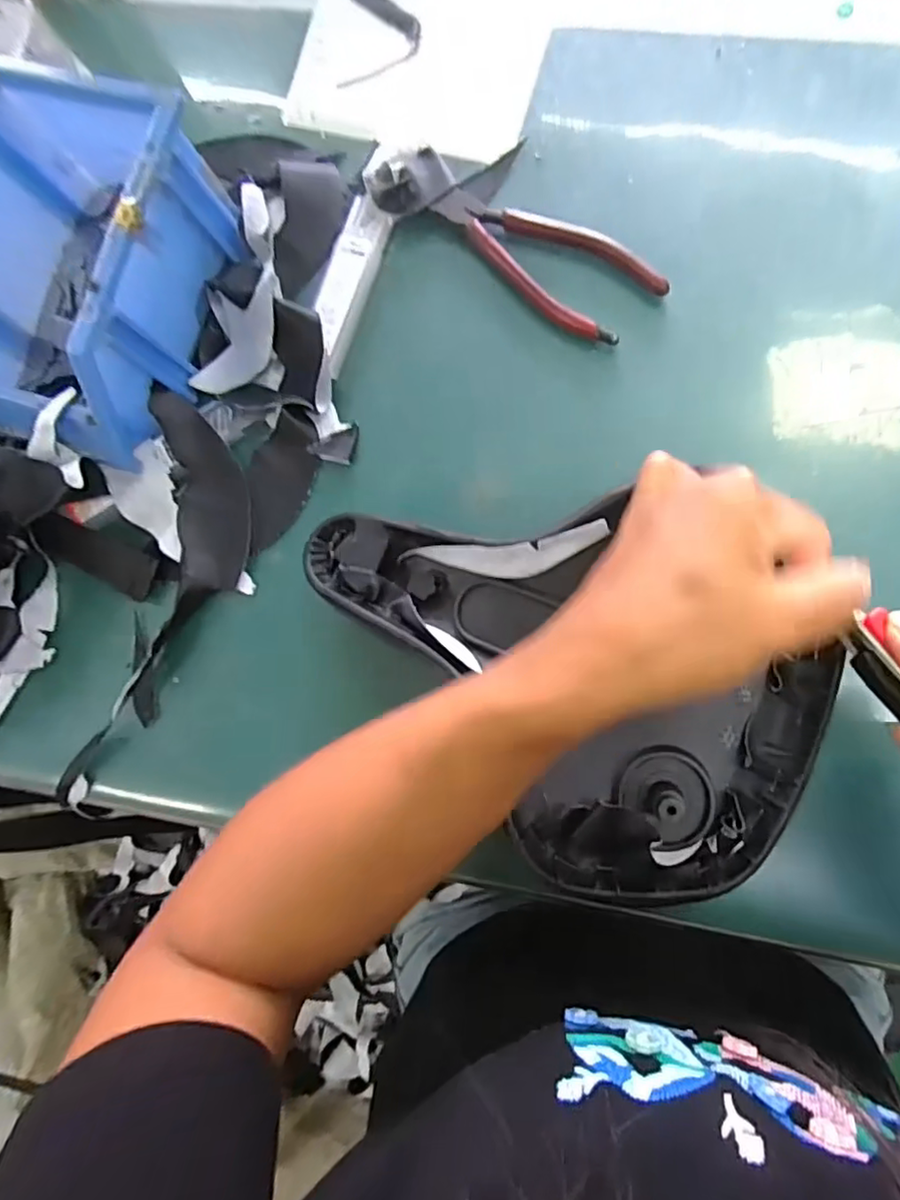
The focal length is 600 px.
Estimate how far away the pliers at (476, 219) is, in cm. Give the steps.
Edge pixels: (364, 171), (617, 342)
Actual span across the line of sight ≈ 17.3 cm
Span in pixels = sqrt((617 - 364)^2 + (342 - 171)^2) = 305 px
Depth = focal length * actual span / span in pixels = 600 * 17.3 / 305 = 34.0 cm
